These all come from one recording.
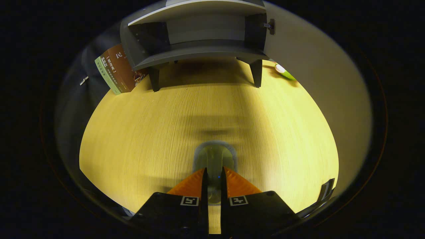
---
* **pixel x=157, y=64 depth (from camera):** 9.3 inches
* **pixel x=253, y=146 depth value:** 7.2 inches
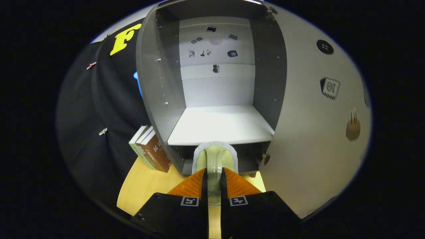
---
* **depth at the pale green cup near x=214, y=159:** 6.4 inches
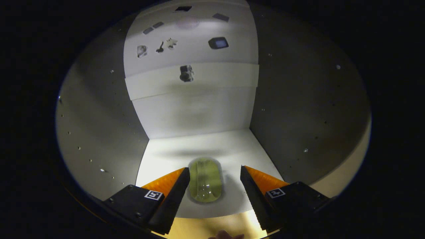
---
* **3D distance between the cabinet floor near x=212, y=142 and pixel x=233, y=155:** 2.9 inches
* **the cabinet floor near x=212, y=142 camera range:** 12.0 inches
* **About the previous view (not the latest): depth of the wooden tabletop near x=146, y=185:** 16.3 inches
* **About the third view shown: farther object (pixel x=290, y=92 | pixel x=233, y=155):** Pixel x=233, y=155
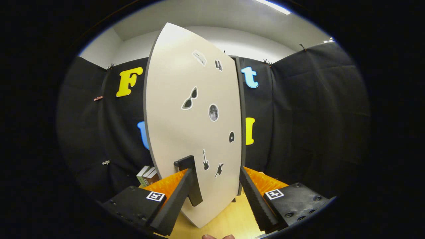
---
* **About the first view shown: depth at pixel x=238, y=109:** 9.2 inches
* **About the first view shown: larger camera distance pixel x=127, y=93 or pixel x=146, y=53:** Pixel x=127, y=93
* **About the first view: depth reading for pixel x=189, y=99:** 10.1 inches
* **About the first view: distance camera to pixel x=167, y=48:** 9.9 inches
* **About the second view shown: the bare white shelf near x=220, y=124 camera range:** 15.3 inches
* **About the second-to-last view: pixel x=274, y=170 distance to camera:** 8.2 inches
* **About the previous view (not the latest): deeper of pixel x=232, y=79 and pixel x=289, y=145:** Pixel x=232, y=79
